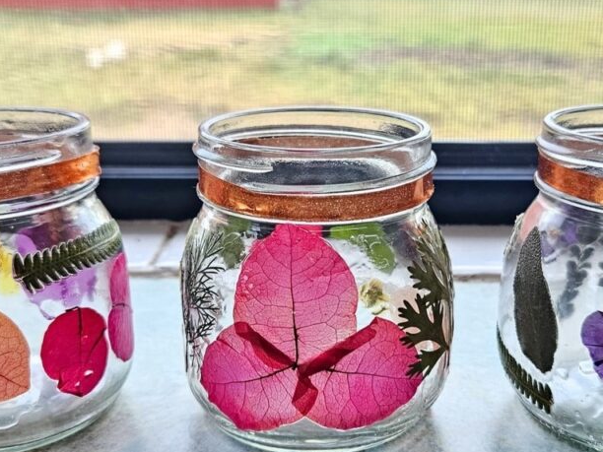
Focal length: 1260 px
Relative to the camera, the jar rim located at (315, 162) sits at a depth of three hundred fifty-two millimetres.
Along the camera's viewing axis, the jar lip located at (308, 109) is three hundred ninety-six millimetres out.
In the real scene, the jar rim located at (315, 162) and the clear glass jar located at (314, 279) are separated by thirty-three millimetres, point to point.
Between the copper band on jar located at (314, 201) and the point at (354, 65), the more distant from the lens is the point at (354, 65).
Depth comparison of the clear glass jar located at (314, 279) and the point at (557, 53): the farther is the point at (557, 53).
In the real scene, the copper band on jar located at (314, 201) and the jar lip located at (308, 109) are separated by sixty millimetres, point to point.
